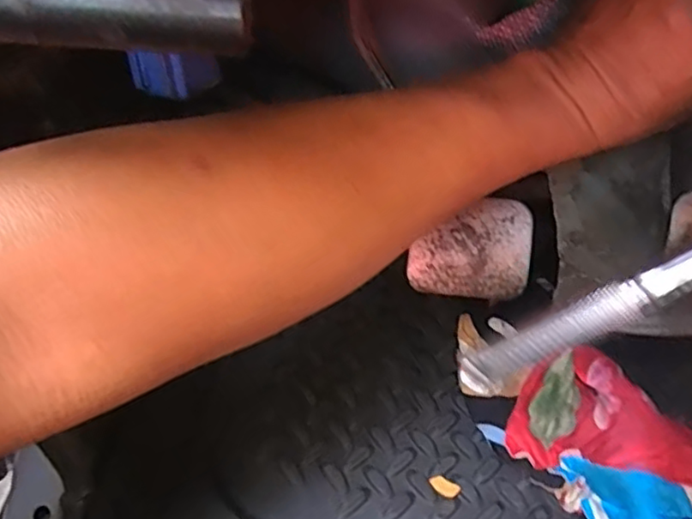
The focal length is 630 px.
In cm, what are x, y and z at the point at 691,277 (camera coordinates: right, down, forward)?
(12.2, 0.6, 21.9)

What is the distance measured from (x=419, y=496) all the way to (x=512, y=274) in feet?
0.500

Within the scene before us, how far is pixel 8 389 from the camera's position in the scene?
0.169 m

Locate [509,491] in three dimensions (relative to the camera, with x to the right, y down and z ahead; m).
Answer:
(0.097, 0.138, 0.372)

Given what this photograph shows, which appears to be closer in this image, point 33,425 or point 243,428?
point 33,425

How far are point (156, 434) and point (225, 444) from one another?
0.039 m

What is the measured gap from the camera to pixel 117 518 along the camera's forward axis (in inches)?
13.34

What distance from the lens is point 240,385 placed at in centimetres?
38.5

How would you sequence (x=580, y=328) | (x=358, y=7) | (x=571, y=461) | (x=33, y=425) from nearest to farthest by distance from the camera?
(x=33, y=425), (x=580, y=328), (x=358, y=7), (x=571, y=461)

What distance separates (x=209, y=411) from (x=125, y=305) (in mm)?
207

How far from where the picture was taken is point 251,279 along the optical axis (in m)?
0.197

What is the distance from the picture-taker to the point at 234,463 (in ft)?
1.200

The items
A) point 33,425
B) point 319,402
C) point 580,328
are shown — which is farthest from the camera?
point 319,402

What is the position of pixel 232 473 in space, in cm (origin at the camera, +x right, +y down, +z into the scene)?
(-6.4, 12.2, 36.3)

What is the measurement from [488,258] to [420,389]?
0.465ft

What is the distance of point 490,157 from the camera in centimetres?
25.7

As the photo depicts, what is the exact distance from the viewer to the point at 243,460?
0.368 meters

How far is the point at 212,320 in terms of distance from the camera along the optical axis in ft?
0.640

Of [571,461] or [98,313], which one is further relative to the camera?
[571,461]

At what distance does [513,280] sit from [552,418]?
0.350 feet

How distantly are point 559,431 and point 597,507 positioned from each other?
0.044 m

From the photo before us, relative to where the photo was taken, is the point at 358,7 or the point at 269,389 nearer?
the point at 358,7

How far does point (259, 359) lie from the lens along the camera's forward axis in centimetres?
39.2
